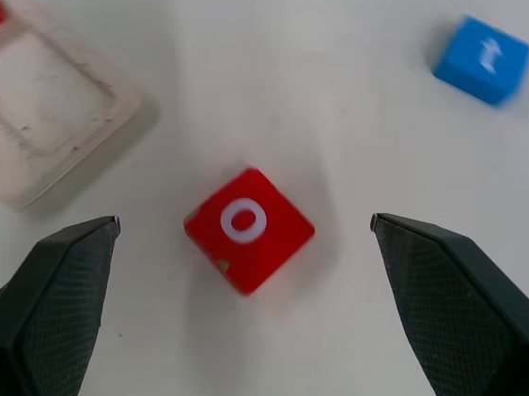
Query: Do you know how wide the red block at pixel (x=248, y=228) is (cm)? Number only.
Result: 3.3
